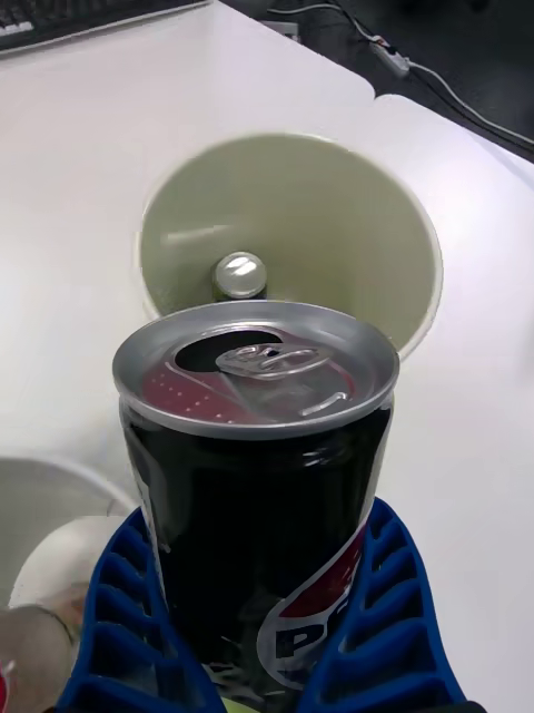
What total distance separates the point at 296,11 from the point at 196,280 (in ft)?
8.085

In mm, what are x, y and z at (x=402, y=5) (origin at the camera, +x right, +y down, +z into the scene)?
(712, -1839, 2255)

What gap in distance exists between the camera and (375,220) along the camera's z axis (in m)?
0.352

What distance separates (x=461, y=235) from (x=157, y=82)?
0.500 m

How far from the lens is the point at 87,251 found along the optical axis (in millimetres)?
538

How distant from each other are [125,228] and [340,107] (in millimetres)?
386

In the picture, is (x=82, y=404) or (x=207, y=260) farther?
(x=82, y=404)

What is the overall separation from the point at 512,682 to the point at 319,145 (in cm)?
51.3

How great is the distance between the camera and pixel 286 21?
2178mm

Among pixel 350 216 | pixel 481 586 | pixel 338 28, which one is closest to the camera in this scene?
pixel 350 216

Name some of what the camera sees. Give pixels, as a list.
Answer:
- can [261,468]

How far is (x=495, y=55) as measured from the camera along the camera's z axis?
6.931ft

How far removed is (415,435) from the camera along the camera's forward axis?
49.1 centimetres

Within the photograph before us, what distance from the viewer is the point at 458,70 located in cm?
208.9

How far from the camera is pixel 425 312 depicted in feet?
0.917

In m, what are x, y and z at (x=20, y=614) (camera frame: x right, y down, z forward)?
(-0.145, 0.151, 0.257)

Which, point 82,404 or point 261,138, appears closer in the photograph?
point 261,138

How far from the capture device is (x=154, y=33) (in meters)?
0.693
